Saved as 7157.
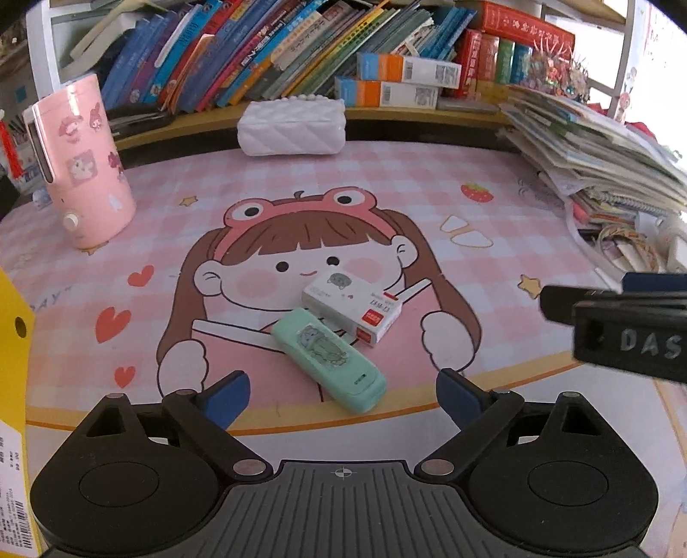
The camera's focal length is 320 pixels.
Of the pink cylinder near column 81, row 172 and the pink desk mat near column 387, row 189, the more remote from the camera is the pink desk mat.
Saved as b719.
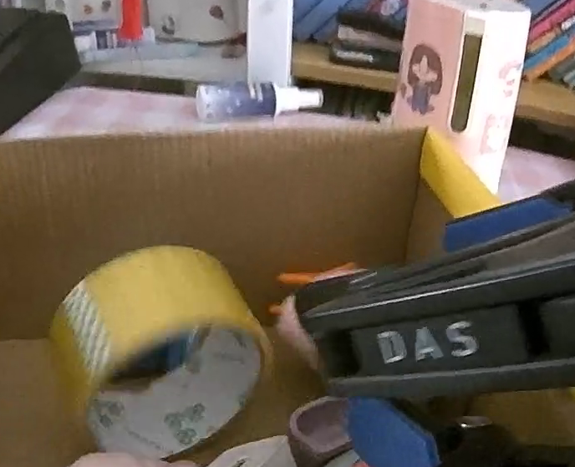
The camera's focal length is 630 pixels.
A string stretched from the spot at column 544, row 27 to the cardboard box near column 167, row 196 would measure 0.50 m.
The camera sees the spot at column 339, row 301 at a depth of 0.13 m.
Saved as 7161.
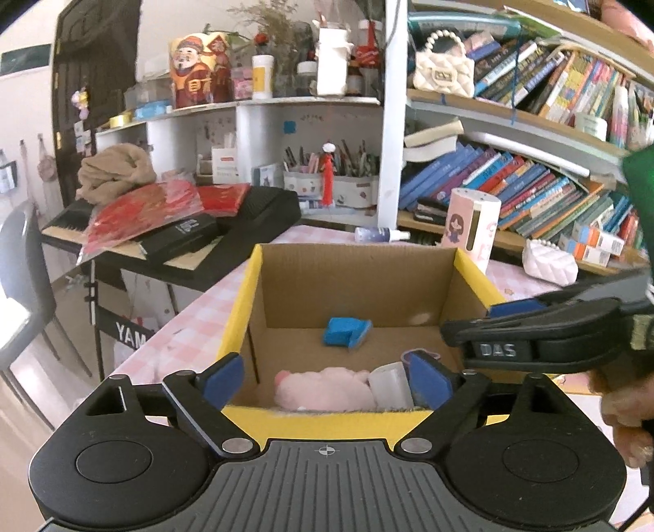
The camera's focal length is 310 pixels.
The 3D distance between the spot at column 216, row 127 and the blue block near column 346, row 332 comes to 1.01 m.
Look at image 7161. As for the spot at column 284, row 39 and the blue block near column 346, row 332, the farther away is the spot at column 284, row 39.
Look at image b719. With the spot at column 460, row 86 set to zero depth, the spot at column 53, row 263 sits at -0.08 m.
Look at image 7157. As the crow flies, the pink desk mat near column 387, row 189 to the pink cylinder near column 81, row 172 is 0.30 m.
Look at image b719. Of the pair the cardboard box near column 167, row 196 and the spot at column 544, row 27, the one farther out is the spot at column 544, row 27.
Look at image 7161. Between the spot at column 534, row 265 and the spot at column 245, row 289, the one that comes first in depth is the spot at column 245, row 289.
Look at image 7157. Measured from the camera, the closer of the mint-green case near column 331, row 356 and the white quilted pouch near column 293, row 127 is the mint-green case.
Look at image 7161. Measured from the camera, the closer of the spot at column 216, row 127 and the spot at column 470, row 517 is the spot at column 470, row 517.
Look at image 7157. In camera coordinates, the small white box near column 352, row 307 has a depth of 0.19 m.
